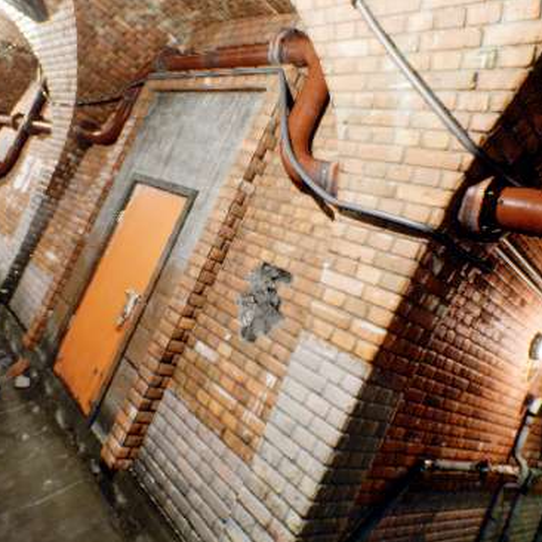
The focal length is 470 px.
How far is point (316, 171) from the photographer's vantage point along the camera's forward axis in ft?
10.2

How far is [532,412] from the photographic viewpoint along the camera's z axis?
499 centimetres

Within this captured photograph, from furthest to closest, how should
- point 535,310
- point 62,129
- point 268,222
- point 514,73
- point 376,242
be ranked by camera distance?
point 62,129 → point 535,310 → point 268,222 → point 376,242 → point 514,73

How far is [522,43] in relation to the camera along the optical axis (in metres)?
1.99

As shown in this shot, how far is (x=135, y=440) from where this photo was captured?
12.0 feet

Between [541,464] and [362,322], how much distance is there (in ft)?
16.2

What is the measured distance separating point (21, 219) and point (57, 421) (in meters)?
3.37

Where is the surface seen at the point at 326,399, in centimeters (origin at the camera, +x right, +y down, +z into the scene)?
(28, 66, 256)

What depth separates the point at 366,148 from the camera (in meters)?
2.64

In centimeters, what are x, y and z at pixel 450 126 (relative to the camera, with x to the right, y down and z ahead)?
(84, -68, 222)

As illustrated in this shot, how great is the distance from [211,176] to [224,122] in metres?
0.55

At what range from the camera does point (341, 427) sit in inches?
97.0

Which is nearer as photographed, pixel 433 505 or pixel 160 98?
pixel 433 505

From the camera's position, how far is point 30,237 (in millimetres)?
6223

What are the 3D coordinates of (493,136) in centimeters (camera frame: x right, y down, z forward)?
(102, -62, 220)

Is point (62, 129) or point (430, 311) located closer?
point (430, 311)

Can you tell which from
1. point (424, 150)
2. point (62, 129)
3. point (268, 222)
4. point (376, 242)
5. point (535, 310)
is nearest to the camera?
point (424, 150)

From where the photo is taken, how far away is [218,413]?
129 inches

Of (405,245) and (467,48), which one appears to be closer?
(467,48)

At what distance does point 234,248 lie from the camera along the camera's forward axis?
3.68 meters

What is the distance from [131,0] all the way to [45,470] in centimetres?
465

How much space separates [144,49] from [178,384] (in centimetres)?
411

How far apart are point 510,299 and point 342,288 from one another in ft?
6.89
